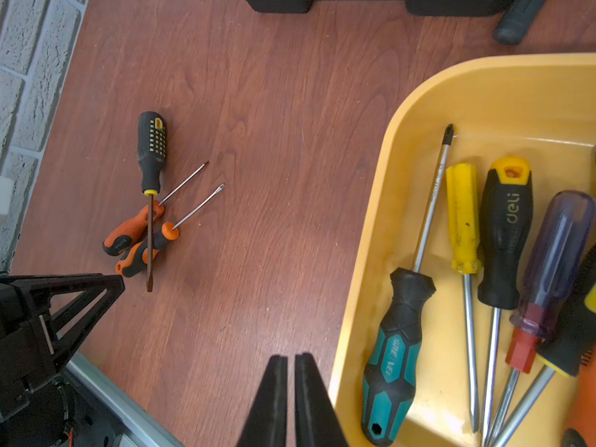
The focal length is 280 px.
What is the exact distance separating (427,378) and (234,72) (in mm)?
312

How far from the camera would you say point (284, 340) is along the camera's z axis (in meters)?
0.244

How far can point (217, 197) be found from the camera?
0.286m

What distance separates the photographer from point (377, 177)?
16.2 centimetres

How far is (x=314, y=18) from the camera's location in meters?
0.266

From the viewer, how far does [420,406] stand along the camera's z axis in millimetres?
196

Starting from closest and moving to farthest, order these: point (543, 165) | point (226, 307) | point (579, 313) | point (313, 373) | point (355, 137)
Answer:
point (313, 373) < point (579, 313) < point (543, 165) < point (355, 137) < point (226, 307)

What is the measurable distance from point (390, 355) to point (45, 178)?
20.71 inches

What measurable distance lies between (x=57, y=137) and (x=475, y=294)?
0.567 m

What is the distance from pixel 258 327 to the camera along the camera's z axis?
25.5 centimetres

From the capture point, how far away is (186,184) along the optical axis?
303 millimetres

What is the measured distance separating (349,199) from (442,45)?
0.134m

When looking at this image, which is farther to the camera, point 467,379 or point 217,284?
point 217,284

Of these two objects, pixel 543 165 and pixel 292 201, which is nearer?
pixel 543 165

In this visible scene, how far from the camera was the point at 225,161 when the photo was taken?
287mm

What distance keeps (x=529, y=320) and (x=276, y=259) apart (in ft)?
0.589

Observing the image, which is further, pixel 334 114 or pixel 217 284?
pixel 217 284

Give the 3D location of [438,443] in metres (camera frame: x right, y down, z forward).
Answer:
(0.092, 0.134, 0.190)

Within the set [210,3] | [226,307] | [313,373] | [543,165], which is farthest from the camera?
[210,3]

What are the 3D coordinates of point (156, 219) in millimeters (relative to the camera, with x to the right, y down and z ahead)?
(-158, -5, 308)

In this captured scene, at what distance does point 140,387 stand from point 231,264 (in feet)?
0.542

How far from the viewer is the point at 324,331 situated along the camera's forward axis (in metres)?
0.231

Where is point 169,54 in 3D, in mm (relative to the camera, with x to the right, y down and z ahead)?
(-161, -198, 339)
